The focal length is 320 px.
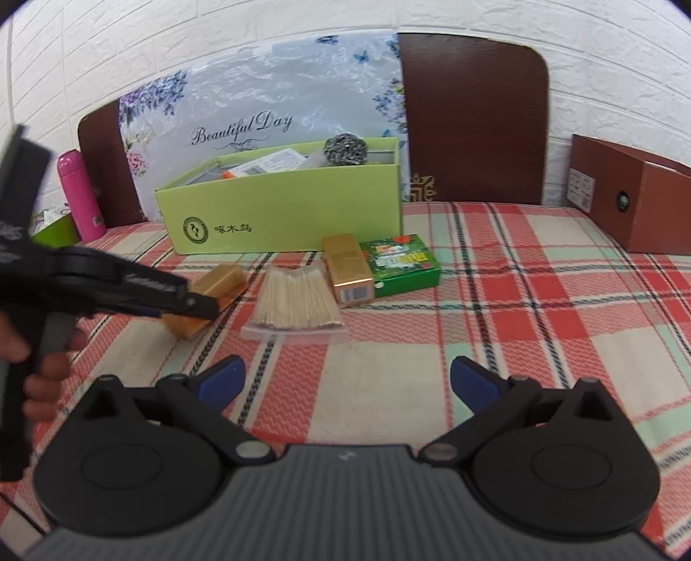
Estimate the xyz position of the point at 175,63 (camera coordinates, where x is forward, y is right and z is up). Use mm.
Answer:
(392, -286, 362)

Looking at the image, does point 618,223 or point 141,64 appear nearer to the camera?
point 618,223

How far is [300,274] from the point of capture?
29.1 centimetres

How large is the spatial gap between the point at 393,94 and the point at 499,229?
22.4 centimetres

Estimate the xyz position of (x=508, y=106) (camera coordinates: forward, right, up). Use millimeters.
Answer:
(355, 224, 238)

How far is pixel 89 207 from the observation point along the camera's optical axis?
1.601 feet

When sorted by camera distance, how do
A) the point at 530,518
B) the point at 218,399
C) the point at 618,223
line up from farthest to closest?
the point at 618,223 → the point at 218,399 → the point at 530,518

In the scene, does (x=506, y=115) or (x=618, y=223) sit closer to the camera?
(x=618, y=223)

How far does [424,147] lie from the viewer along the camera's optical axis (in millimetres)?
410

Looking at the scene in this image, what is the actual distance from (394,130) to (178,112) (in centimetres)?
34.2

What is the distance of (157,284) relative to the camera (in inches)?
5.76

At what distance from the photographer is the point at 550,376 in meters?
0.17

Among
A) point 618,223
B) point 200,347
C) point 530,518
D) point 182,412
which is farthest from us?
point 618,223

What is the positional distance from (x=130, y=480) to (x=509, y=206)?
1.505ft

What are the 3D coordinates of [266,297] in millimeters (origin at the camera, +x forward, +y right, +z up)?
(255, -65, -15)

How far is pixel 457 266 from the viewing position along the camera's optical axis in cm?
29.6

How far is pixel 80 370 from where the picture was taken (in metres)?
0.21

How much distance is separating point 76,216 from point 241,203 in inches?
18.67

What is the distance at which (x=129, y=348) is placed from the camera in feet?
0.77

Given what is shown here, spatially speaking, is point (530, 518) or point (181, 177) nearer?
point (530, 518)

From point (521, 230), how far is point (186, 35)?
580 millimetres

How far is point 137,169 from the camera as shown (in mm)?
475

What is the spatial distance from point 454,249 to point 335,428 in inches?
8.74
